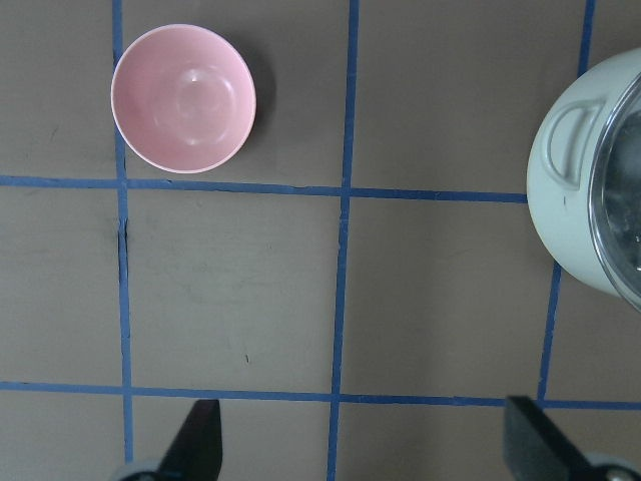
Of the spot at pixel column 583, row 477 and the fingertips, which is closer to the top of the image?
the fingertips
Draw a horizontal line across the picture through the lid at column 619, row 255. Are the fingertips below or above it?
below
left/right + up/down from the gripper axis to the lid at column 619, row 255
0.237 m to the right and 0.022 m up
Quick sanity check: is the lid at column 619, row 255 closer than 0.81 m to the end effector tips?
yes
